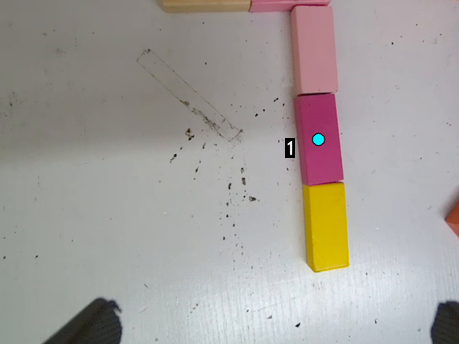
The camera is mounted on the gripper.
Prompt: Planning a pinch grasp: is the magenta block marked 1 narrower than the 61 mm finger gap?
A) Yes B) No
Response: A

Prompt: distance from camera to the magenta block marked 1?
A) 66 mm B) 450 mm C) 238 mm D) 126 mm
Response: C

